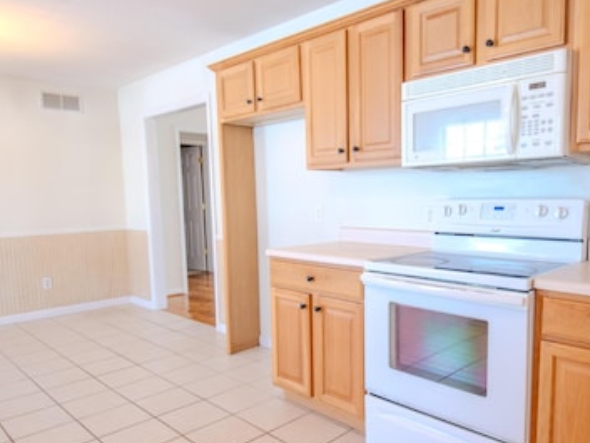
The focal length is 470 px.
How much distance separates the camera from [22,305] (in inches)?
202

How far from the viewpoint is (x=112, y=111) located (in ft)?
18.7

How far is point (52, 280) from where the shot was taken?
531 cm

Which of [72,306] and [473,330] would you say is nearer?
[473,330]

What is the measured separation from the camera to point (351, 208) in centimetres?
309

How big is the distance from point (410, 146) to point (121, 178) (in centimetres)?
436

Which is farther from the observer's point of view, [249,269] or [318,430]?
[249,269]

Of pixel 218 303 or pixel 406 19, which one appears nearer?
pixel 406 19

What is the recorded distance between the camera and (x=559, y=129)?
1716 mm

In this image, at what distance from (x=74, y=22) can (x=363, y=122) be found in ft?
7.34

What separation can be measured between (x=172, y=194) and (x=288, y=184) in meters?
2.79

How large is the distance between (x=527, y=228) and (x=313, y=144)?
1.32 meters

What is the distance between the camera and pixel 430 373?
6.44ft

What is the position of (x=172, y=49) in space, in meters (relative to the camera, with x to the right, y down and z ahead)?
(-0.98, -1.42, 4.12)

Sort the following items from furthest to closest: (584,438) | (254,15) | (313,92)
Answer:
(254,15), (313,92), (584,438)

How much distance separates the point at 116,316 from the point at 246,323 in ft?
6.65

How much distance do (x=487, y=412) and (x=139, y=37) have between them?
3.53m

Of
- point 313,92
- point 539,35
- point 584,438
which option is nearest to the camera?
point 584,438

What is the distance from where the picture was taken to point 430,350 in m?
1.99

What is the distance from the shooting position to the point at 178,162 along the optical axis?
6028mm

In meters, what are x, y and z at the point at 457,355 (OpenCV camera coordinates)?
(0.68, 0.56, 1.88)

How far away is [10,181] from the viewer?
16.6ft

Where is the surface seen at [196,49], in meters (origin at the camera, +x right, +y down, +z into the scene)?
(-0.79, -1.42, 4.12)
